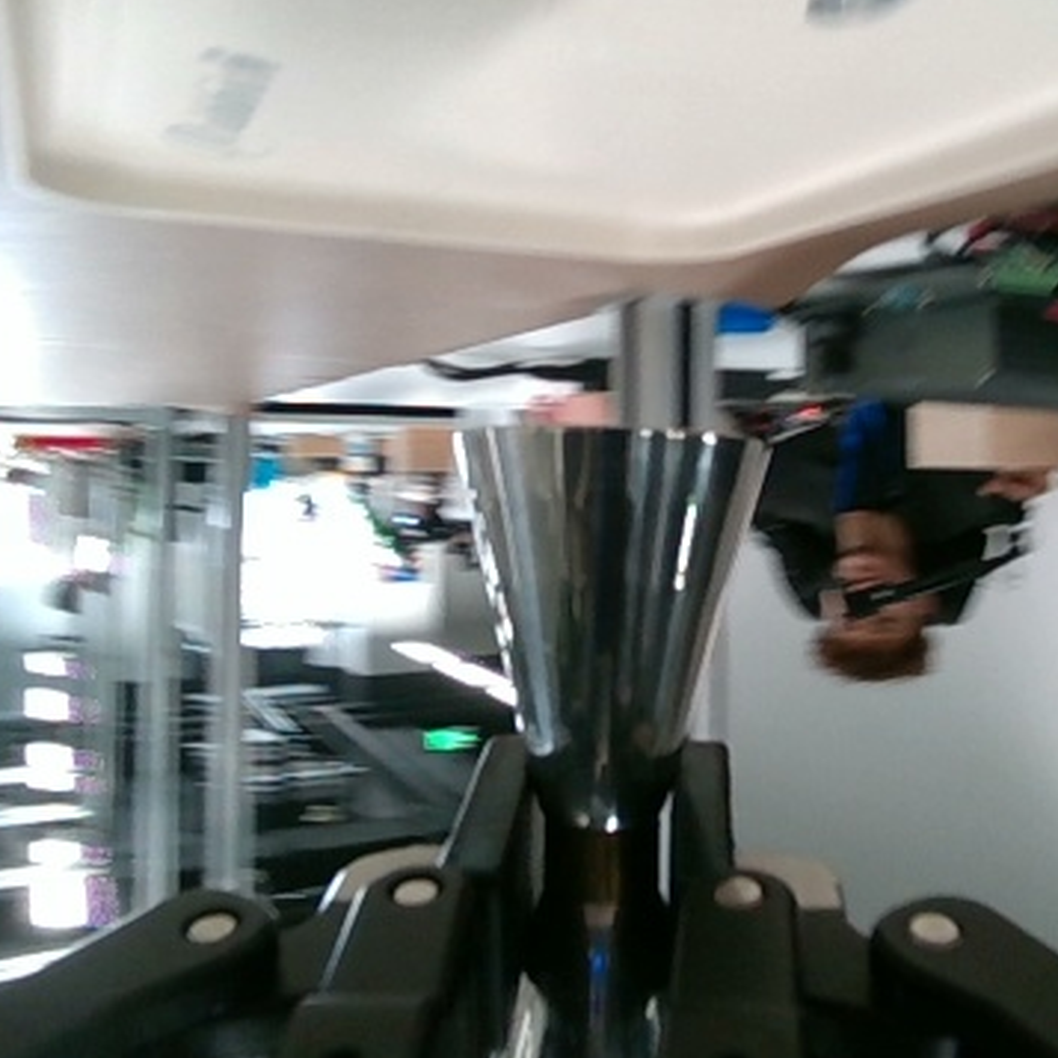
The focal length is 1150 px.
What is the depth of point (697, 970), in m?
0.101
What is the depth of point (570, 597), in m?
0.134
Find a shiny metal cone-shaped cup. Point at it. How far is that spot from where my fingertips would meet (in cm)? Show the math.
Where the fingertips would meet: at (604, 850), depth ~ 16.4 cm
Shiny metal cone-shaped cup: at (611, 529), depth ~ 13.2 cm
Ahead = object depth - fingertip depth = 13.2 - 16.4 = -3.2 cm
Right of the fingertips ~ 0.3 cm
Down from the fingertips ~ -4.9 cm
Straight-line distance = sqrt(ahead**2 + right**2 + down**2) = sqrt((-3.2)**2 + 0.3**2 + (-4.9)**2) = 5.9 cm
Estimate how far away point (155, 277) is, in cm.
52.4
